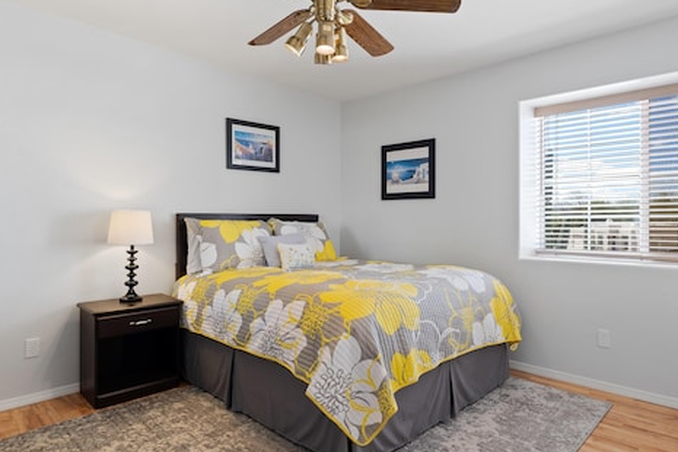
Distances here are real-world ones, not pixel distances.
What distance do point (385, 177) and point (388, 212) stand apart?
1.14 ft

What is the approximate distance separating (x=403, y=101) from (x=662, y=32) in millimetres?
2129

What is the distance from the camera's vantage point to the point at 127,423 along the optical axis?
107 inches

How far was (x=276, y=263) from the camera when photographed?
368cm

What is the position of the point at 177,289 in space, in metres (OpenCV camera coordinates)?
(-1.18, 0.47, 3.45)

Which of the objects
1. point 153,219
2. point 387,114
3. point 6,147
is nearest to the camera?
point 6,147

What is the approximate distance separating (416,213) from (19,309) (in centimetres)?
304

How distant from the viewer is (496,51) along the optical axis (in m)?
3.36

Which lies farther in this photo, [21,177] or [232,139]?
[232,139]

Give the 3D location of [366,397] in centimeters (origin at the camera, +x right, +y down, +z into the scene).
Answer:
(13, 77, 204)

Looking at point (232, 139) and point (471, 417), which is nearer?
point (471, 417)

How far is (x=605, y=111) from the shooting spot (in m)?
3.21

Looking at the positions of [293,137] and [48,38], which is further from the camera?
[293,137]

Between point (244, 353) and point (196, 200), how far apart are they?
155 cm

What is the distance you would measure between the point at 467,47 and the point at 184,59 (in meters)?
2.21

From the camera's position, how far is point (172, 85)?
3.65 meters

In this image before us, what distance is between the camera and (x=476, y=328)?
2.80 m

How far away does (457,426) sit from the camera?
254 centimetres

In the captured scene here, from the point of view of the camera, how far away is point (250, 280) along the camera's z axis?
294 cm

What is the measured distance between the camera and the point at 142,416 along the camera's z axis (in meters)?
2.80

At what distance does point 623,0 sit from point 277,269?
2.83m

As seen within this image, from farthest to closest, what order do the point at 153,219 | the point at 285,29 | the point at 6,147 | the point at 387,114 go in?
the point at 387,114 > the point at 153,219 > the point at 6,147 > the point at 285,29

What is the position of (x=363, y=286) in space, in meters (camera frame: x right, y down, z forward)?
(0.15, 0.34, 2.56)
